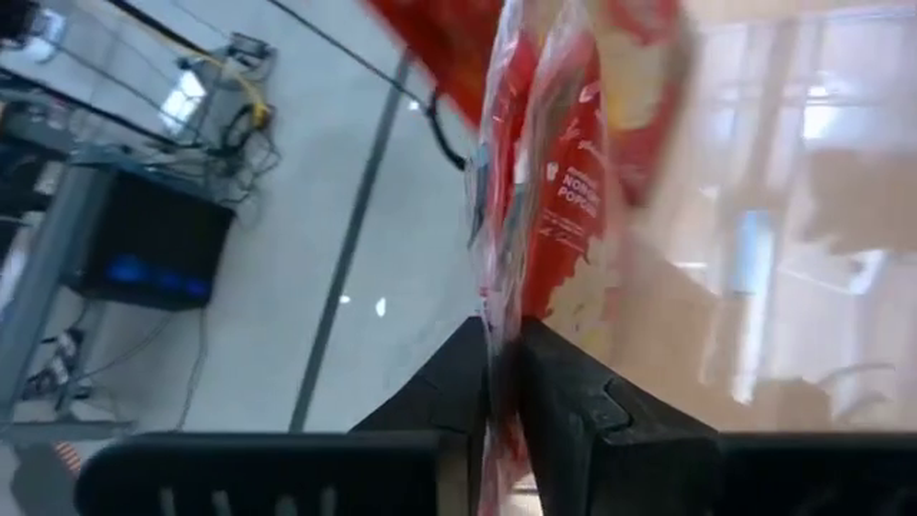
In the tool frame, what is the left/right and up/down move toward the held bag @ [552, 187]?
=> Move 0.01 metres right and 0.04 metres up.
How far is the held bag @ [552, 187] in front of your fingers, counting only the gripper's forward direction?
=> Around 0.01 metres to go.
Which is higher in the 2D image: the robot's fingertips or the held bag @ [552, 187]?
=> The held bag @ [552, 187] is higher in the 2D image.
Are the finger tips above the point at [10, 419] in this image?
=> Yes.
